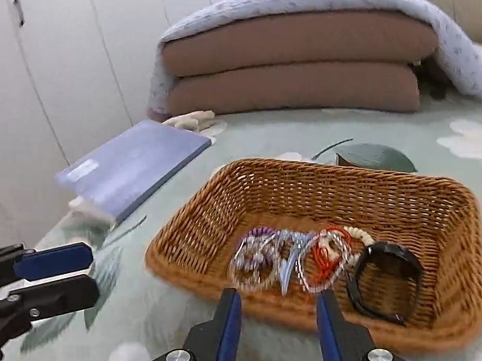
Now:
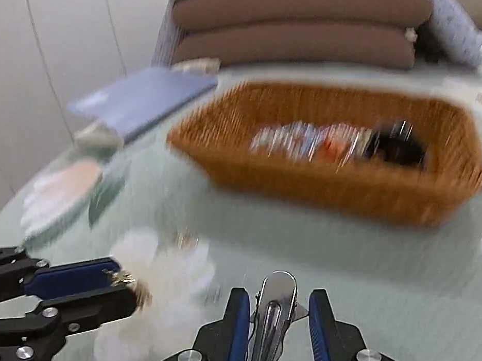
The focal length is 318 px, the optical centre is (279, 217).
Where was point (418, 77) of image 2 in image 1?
[424, 121]
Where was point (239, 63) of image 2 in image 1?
[235, 112]
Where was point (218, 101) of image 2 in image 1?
[201, 194]
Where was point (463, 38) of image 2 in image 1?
[471, 72]
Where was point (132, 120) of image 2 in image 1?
[122, 195]
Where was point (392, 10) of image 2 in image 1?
[394, 46]
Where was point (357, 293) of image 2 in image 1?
out of view
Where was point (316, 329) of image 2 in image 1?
on the gripper
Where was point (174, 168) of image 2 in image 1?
hidden
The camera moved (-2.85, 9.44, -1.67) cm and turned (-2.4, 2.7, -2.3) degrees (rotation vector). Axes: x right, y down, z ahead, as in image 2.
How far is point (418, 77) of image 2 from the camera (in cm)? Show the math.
In image 1: (424, 121)
Lens distortion: too large to triangulate
Depth by eye: about 55.7 cm
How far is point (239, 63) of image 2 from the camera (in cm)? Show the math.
In image 1: (235, 112)
Lens distortion: too large to triangulate
Depth by eye: about 70.2 cm
